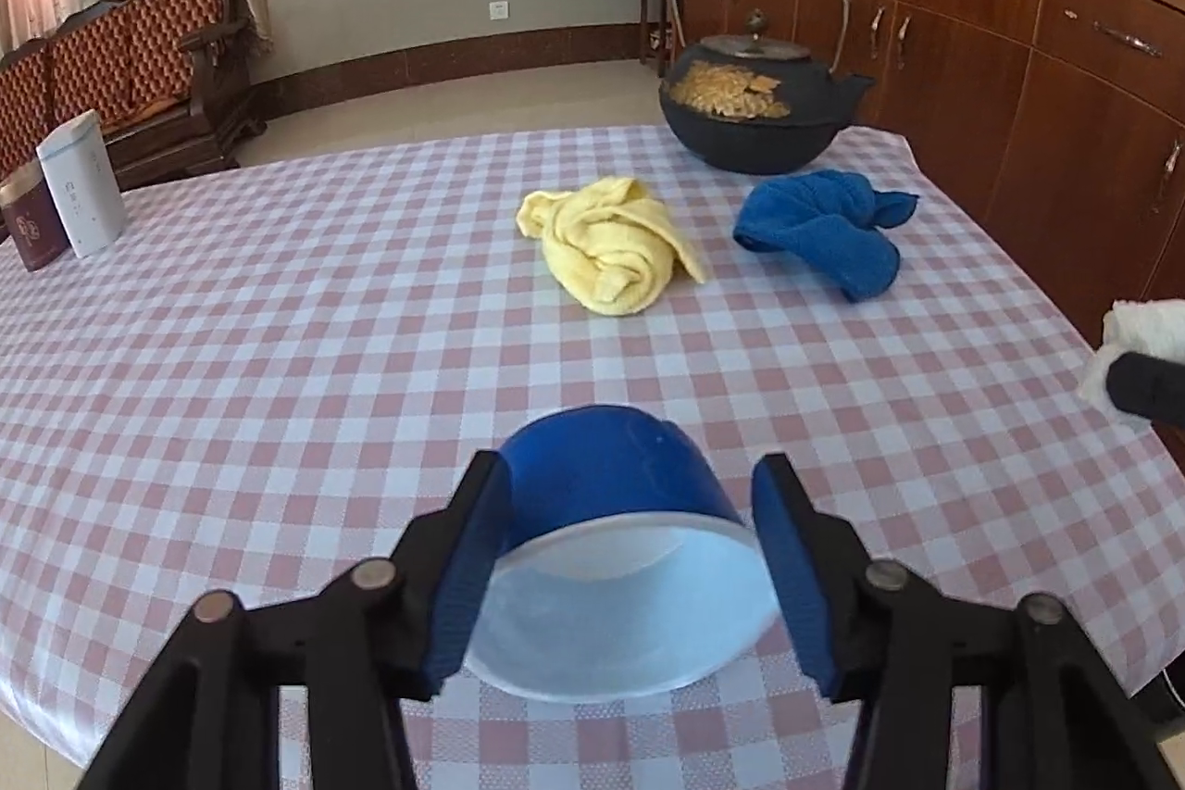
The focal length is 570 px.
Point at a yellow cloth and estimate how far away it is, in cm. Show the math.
Pixel: (612, 244)
Edge pixels: (558, 278), (663, 205)
Size in pixels = √((663 - 558)² + (278 - 205)²) = 128 px
True size ≈ 6.7 cm
Depth = focal length · true size / size in pixels = 570 · 6.7 / 128 = 29.8 cm
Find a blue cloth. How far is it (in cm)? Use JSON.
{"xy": [823, 219], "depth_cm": 29.2}
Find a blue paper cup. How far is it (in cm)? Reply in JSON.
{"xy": [628, 579], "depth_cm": 15.4}
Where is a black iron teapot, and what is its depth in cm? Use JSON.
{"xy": [745, 102], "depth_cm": 36.7}
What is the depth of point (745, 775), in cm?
12.2
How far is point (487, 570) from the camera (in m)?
0.095
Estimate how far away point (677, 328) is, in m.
0.281
